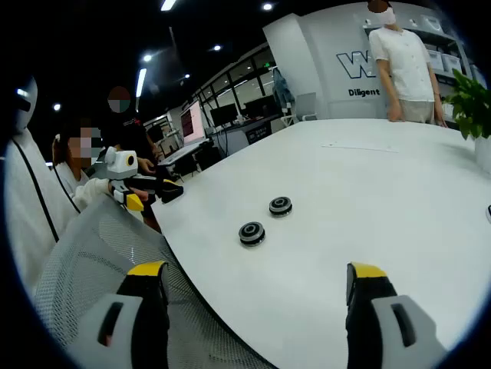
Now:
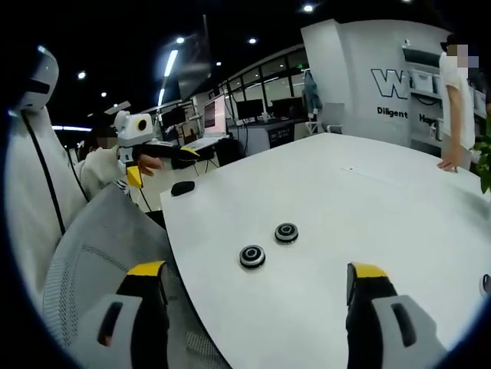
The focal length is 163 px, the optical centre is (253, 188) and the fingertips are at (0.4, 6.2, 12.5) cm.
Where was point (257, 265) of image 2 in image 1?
[257, 240]
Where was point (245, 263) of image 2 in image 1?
[244, 239]
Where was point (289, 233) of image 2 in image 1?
[283, 204]
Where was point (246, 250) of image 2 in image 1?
[245, 228]
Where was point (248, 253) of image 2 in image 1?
[247, 229]
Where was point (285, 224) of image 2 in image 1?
[277, 198]
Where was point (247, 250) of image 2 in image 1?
[245, 228]
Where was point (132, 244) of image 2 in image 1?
[129, 247]
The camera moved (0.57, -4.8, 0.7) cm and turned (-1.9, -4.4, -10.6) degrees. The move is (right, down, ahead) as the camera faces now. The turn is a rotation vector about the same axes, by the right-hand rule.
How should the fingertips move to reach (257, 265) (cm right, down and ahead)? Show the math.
Same point in image 1: (257, 240)
Lens distortion: too large to triangulate
Depth by eye ≈ 23.9 cm
Right of the camera ≈ 0.7 cm
Down from the camera ≈ 12.2 cm
From the fingertips = (right, down, depth) - fingertips = (0.7, 12.2, 23.9) - (0.4, 6.2, 12.5) = (0.3, 6.0, 11.4) cm
Would the fingertips close on that exact spot? no
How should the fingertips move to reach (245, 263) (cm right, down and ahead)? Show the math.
Same point in image 1: (244, 239)
Lens distortion: too large to triangulate
Depth by eye ≈ 24.0 cm
Right of the camera ≈ -1.3 cm
Down from the camera ≈ 11.9 cm
From the fingertips = (right, down, depth) - fingertips = (-1.3, 11.9, 24.0) - (0.4, 6.2, 12.5) = (-1.7, 5.7, 11.5) cm
Would the fingertips close on that exact spot? no
